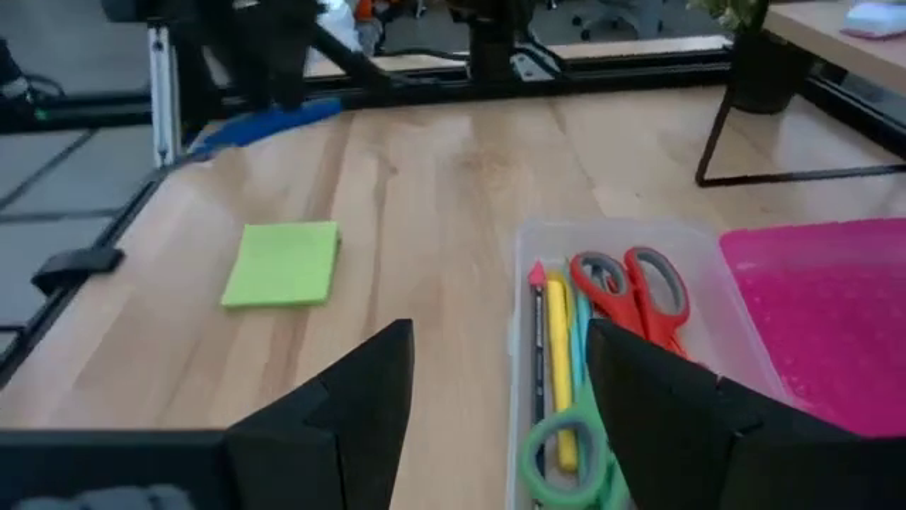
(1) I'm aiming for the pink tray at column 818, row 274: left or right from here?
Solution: Right, as far as I can tell.
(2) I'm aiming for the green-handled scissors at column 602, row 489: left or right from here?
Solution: Right, as far as I can tell.
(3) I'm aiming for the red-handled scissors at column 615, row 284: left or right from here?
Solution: Right, as far as I can tell.
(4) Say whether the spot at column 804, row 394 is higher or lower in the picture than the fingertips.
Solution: The spot at column 804, row 394 is lower in the picture.
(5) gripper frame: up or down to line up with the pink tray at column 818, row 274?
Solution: In the gripper frame, pointing straight at the pink tray at column 818, row 274 requires the gripper to move down.
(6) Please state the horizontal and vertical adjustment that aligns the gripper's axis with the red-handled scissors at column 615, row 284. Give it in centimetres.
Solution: In the gripper's own frame, pointing the fingers straight at the red-handled scissors at column 615, row 284 calls for a shift of 9.7 centimetres to the right and 7.0 centimetres down.
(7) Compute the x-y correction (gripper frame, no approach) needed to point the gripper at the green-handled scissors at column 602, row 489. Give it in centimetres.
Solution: You'd move 5.8 centimetres to the right and 11.9 centimetres down.
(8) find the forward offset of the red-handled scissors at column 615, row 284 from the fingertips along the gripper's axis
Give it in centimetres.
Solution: 18.5 centimetres from the fingertips.
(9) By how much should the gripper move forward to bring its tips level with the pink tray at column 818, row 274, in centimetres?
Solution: The pink tray at column 818, row 274: 19.9 centimetres.
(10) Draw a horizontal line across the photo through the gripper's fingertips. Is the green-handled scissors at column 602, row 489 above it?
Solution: No.
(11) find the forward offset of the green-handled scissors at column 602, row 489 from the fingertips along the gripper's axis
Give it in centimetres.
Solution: About 6.3 centimetres, forward only.
